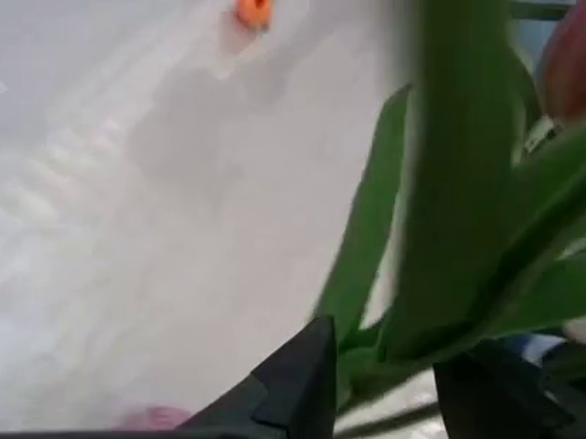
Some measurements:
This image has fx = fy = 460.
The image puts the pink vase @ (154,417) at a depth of 29.4 centimetres.
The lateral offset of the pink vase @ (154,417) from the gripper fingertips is 13.2 centimetres left.
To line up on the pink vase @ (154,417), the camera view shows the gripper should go down.
